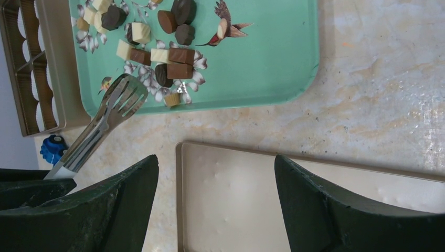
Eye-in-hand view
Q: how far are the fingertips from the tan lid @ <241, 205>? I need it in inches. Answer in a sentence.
Measured from the fingertips, the tan lid @ <241, 205> is 7.3 inches away.
